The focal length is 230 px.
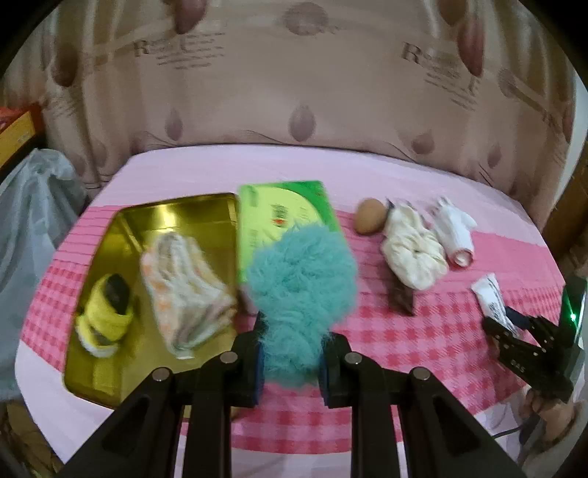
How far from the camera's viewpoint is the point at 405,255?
0.201 m

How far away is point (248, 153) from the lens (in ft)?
1.375

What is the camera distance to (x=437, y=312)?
21.7 cm

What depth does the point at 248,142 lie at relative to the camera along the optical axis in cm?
43.9

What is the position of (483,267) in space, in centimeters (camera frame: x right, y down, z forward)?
(31.1, 2.3, 26.2)

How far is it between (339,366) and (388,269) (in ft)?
0.684

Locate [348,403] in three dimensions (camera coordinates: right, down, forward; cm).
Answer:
(2.0, 5.2, 6.4)

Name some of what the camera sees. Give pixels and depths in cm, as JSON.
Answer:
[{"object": "yellow baby shoe", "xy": [105, 313], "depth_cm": 15.5}, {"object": "folded patterned cloth", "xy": [187, 294], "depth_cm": 16.9}, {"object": "dark packet", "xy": [402, 300], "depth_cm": 22.2}, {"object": "pink checked cloth", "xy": [423, 342], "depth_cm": 19.5}, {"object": "cream scrunchie", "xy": [415, 254], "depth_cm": 21.1}, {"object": "rolled white cloth", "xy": [454, 232], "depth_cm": 24.1}]

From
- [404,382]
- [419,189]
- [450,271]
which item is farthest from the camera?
[419,189]

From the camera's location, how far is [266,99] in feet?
1.197

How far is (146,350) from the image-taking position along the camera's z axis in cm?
17.9

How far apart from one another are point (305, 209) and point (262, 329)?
0.476ft

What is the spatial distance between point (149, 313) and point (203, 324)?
0.083 metres

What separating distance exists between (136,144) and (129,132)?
4.5cm

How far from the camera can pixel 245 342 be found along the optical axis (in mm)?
88

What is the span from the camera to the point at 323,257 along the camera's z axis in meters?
0.108

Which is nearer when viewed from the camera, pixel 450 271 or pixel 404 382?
pixel 404 382

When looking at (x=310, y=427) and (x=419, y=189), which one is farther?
(x=419, y=189)
